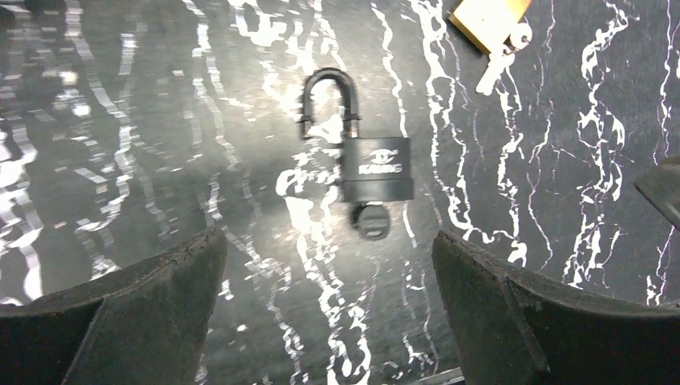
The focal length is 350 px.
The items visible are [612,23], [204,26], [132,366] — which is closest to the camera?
[132,366]

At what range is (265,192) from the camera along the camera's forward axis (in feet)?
0.877

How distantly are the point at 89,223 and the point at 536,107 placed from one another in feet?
1.222

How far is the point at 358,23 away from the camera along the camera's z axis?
26.3 cm

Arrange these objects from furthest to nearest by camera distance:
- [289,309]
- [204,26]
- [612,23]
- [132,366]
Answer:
[612,23], [289,309], [204,26], [132,366]

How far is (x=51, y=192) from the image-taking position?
0.238 metres

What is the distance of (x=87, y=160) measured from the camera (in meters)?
0.239

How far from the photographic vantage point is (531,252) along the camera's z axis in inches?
12.80

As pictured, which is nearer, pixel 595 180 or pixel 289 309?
pixel 289 309

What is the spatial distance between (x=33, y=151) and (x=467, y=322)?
0.931 ft

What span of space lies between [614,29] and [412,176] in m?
0.231

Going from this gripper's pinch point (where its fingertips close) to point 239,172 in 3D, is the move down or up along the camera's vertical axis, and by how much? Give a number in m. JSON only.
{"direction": "up", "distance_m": 0.036}

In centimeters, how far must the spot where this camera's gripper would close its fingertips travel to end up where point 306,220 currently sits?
12.9

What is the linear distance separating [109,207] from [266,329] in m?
0.151

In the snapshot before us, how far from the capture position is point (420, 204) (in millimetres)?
295

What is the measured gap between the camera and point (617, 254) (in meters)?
0.347

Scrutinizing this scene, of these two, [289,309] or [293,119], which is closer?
[293,119]

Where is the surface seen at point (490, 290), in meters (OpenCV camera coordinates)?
(0.043, 0.026, 0.095)

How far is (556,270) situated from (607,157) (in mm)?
118

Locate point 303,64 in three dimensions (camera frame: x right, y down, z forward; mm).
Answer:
(-23, -98, 259)

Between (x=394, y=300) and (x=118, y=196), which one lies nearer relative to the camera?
(x=118, y=196)

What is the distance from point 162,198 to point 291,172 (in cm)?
9.6

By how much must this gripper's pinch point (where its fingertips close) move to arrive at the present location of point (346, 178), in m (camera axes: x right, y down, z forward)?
(0.011, -0.030, 0.106)

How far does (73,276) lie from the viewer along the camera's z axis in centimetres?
24.9

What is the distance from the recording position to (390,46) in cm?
27.0

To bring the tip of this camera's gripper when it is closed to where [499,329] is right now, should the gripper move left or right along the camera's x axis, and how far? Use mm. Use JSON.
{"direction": "right", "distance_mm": 46}

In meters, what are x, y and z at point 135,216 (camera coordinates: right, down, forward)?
(-0.145, 0.015, 0.251)
